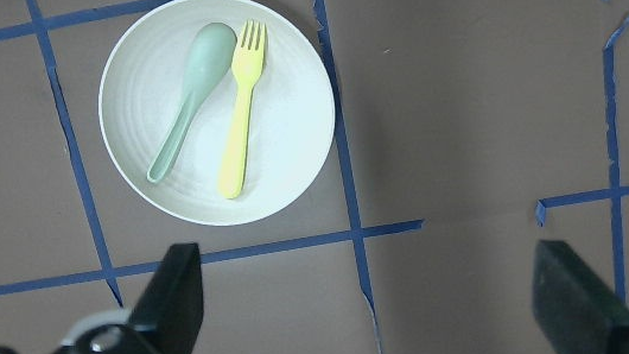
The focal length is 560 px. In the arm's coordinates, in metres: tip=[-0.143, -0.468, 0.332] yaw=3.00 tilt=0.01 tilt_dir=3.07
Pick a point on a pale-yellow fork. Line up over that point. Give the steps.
Pale-yellow fork: pixel (240, 113)
Where the gripper would land: (343, 86)
Gap right in the image: about -0.089 m
Gap up in the image: about -0.020 m
Image right, in the arm's axes = (cos(yaw), sin(yaw)) = (cos(3.00), sin(3.00)) = (-0.990, 0.141)
Image up, in the arm's axes = (-sin(yaw), cos(yaw)) = (-0.141, -0.990)
Move = gap right * image right + gap up * image up = -0.089 * (-0.990, 0.141) + (-0.020) * (-0.141, -0.990) = (0.091, 0.007) m
Target = tip + move = (-0.143, -0.468) + (0.091, 0.007) = (-0.052, -0.461) m
Distance to move = sqrt(0.091^2 + 0.007^2) = 0.091 m
Lined up before the move (within 0.02 m)? 0.091 >= 0.02, so no
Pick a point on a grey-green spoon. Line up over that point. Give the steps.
Grey-green spoon: pixel (188, 101)
Where the gripper would land: (343, 86)
Gap right in the image: about -0.133 m
Gap up in the image: about -0.009 m
Image right, in the arm's axes = (cos(yaw), sin(yaw)) = (cos(3.00), sin(3.00)) = (-0.990, 0.141)
Image up, in the arm's axes = (-sin(yaw), cos(yaw)) = (-0.141, -0.990)
Move = gap right * image right + gap up * image up = -0.133 * (-0.990, 0.141) + (-0.009) * (-0.141, -0.990) = (0.133, -0.010) m
Target = tip + move = (-0.143, -0.468) + (0.133, -0.010) = (-0.010, -0.478) m
Distance to move = sqrt(0.133^2 + (-0.010)^2) = 0.133 m
Lined up before the move (within 0.02 m)? 0.133 >= 0.02, so no
